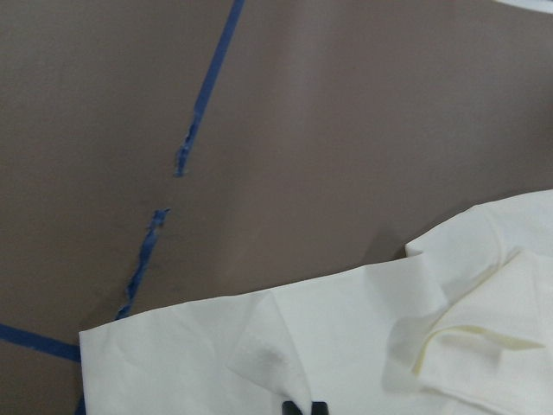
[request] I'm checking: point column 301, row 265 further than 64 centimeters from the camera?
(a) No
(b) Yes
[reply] (a)
